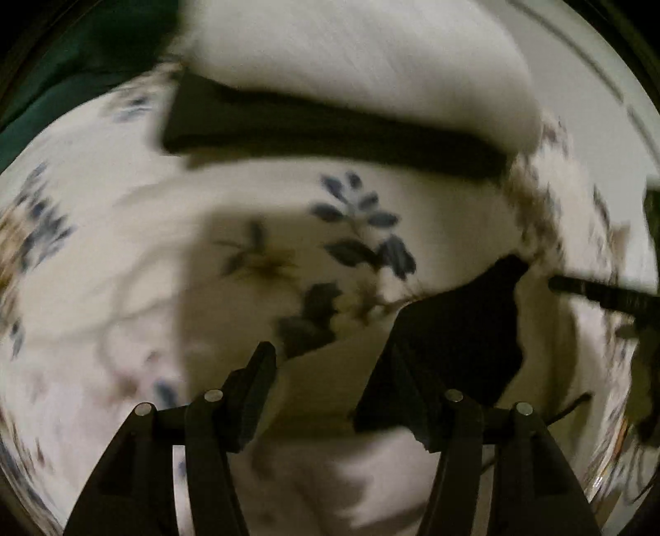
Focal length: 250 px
Operator: Compare the depth of the surface at (x=248, y=180) and the surface at (x=126, y=320). Which is farther? Tell me briefly.
Robot: Farther: the surface at (x=248, y=180)
Operator: Compare the depth of the surface at (x=232, y=98) and the surface at (x=155, y=219). Which is farther? Tell me briefly.
Robot: Farther: the surface at (x=155, y=219)
Operator: Report the depth value at the floral bedspread at (x=123, y=256). Tell me briefly.
Robot: 5.0 inches or so.
Operator: what depth is the surface at (x=256, y=236) at
Tell me briefly.
Robot: 6.0 inches or so.
Operator: Calculate the distance from the surface at (x=248, y=180) to the floral bedspread at (x=123, y=256). Tell me briefly.
Robot: Best guess: 4.0 inches.
Operator: How far are the surface at (x=400, y=311) and the surface at (x=220, y=308) from each other? Tell me briefly.
Robot: Around 4.1 inches.
